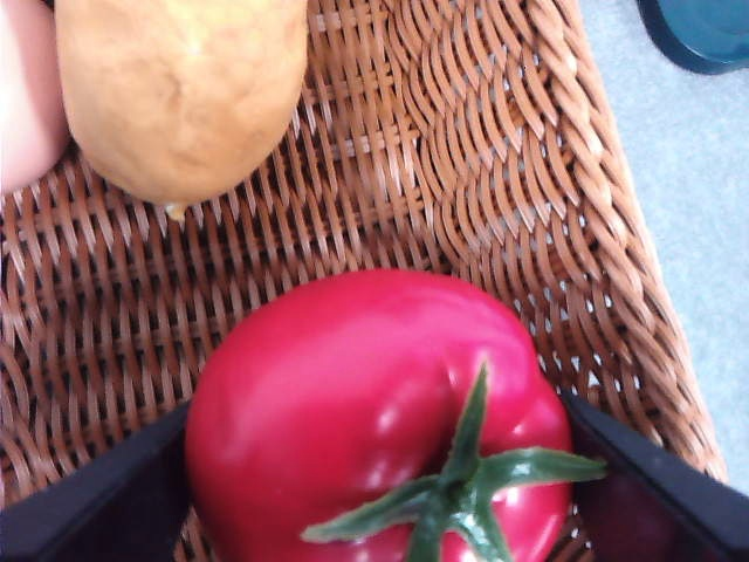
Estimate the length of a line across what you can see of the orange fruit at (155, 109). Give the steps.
Physical size: about 5.3 cm
Endpoints: (66, 109), (293, 109)
Size in the image = 293 - 66 = 227 px
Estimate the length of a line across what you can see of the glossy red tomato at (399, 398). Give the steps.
Physical size: about 6.8 cm
Endpoints: (194, 501), (528, 334)
Size in the image = sqrt((528 - 194)^2 + (501 - 334)^2) = 373 px
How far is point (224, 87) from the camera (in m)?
0.117
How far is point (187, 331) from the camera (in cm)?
16.2
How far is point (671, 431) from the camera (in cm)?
11.8
